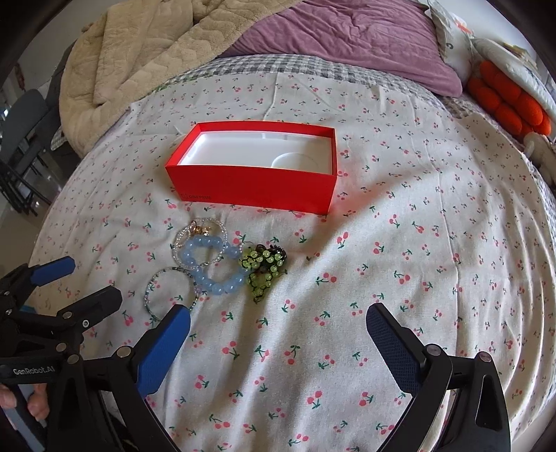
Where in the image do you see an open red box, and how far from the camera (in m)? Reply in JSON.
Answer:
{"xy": [253, 189], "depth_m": 0.211}

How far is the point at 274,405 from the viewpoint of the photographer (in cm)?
14.1

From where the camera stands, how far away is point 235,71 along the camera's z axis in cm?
36.4

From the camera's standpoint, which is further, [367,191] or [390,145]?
[390,145]

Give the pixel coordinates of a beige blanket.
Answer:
[146,58]

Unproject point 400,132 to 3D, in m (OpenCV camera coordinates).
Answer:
(0.206, -0.190, 0.284)

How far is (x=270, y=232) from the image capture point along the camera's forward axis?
21.9cm

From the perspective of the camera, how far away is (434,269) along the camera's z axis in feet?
0.621

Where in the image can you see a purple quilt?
(347, 31)

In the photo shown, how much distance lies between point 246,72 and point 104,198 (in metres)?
0.390

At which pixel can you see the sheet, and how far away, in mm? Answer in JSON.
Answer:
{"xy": [417, 226], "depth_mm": 219}

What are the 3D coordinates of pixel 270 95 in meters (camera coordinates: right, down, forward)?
(-0.018, -0.293, 0.346)

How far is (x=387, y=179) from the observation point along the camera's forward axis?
24.4cm

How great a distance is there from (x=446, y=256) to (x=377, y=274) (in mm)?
103

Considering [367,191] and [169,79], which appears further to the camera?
[169,79]

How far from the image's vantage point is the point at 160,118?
327 mm

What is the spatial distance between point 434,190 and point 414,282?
15.2 cm

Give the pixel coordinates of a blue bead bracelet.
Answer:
(212, 267)

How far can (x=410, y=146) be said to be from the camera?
0.281 meters

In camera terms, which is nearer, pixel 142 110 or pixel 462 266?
pixel 462 266

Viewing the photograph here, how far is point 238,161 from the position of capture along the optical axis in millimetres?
225

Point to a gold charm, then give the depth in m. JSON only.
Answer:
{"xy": [199, 228], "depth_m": 0.227}

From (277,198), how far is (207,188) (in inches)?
3.05
